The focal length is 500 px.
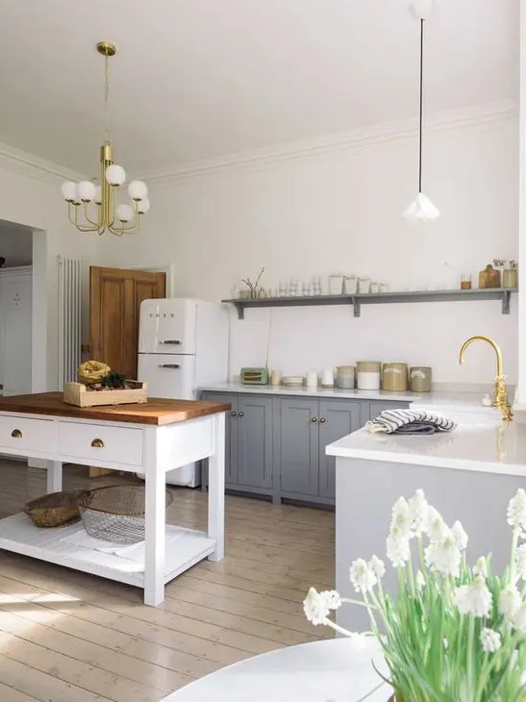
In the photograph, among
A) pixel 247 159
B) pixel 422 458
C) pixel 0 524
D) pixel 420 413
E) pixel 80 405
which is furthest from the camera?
pixel 247 159

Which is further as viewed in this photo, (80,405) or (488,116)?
(488,116)

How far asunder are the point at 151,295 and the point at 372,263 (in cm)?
222

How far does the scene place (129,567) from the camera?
2.47 meters

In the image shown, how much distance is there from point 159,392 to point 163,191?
86.8 inches

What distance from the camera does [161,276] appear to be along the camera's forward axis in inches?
202

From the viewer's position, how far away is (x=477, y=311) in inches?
152

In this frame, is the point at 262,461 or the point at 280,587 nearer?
the point at 280,587

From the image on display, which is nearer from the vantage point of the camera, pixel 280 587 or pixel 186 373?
pixel 280 587

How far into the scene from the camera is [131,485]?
322 cm

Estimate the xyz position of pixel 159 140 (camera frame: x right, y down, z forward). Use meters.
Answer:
(-0.92, -1.86, 4.46)

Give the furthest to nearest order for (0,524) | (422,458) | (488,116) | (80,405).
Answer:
1. (488,116)
2. (0,524)
3. (80,405)
4. (422,458)

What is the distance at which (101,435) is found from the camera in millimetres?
2447

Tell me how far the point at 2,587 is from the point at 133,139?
3.59m

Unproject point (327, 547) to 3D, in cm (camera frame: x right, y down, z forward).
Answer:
(40, 122, 312)

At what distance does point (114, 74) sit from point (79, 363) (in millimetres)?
2991

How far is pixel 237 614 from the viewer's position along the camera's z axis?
232 centimetres

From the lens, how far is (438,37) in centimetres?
297

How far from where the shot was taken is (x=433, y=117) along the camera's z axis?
3957 mm

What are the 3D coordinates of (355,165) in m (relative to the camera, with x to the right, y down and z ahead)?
(0.79, -1.59, 4.34)

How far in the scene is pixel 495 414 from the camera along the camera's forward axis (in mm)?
2869

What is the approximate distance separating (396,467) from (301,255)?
3208mm

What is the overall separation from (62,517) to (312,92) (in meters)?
3.28
